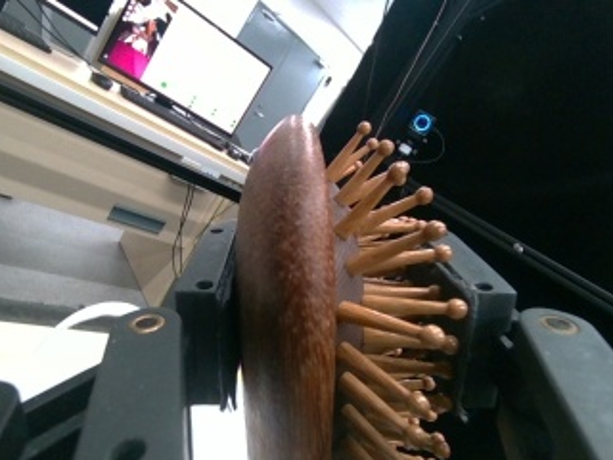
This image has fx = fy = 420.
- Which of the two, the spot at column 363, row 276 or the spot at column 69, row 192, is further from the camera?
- The spot at column 69, row 192
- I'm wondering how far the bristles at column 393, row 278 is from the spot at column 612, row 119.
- 4.4 feet
